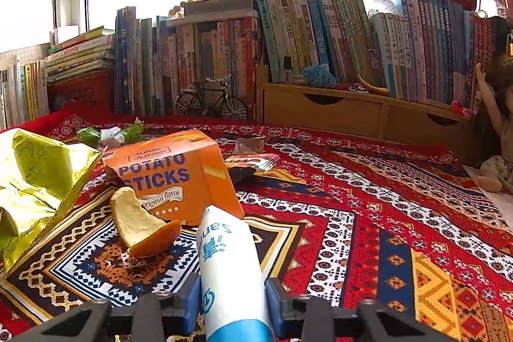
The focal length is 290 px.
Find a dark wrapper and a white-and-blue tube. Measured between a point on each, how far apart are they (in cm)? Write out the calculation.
Dark wrapper: at (250, 163), depth ≈ 31.3 cm
White-and-blue tube: at (231, 271), depth ≈ 12.1 cm
Difference across the image ≈ 7.9 cm
Depth difference = 31.3 - 12.1 = 19.2 cm
Straight-line distance = √(difference across the image² + depth difference²) = √(7.9² + 19.2²) = 20.8 cm
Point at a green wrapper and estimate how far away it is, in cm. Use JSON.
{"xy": [111, 135], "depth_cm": 40.8}
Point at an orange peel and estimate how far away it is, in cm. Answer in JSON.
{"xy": [142, 224], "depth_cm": 23.0}
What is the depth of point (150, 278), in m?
0.203
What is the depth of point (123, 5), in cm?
73.3
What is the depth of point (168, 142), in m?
0.295
